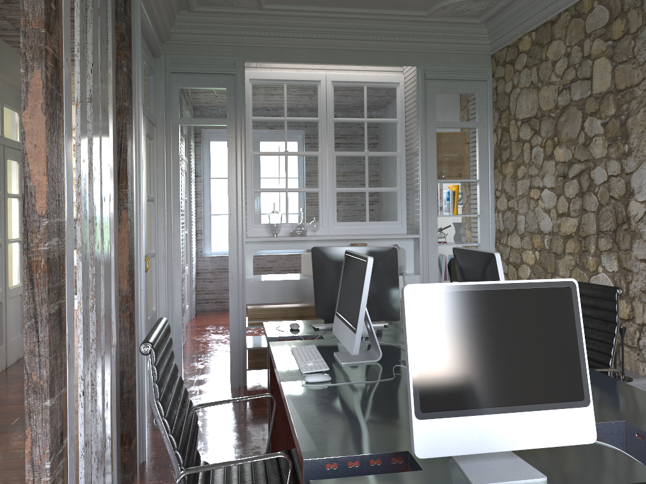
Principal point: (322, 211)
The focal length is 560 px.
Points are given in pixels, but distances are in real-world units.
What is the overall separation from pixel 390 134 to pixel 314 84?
83 centimetres

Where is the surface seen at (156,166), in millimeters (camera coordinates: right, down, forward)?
(-1277, -338, 4274)

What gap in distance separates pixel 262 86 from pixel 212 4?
0.91m

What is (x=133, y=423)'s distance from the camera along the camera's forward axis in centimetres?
295

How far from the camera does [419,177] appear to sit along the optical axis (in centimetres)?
481

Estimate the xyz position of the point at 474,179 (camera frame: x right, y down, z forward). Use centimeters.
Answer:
(142, -30, 527)

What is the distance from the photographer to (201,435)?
354 cm

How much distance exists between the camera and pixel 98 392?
2369 millimetres

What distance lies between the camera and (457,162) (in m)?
5.02

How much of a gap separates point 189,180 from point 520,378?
21.5 ft

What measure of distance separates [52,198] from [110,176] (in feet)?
3.63

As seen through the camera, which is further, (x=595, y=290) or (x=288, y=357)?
(x=595, y=290)

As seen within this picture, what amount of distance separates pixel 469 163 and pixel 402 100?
929 mm

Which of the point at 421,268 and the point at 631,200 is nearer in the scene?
the point at 631,200

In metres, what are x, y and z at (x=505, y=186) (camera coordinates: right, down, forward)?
(1.54, -0.20, 4.72)

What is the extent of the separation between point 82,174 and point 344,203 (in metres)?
3.10

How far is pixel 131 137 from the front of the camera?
3008mm

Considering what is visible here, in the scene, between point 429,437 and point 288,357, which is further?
point 288,357

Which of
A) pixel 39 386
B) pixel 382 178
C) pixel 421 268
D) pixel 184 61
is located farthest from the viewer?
pixel 382 178

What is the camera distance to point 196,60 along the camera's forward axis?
4506mm

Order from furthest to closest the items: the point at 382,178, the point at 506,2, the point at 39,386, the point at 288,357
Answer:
1. the point at 382,178
2. the point at 506,2
3. the point at 288,357
4. the point at 39,386

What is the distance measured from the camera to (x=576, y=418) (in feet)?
4.66

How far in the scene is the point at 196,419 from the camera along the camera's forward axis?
208 cm
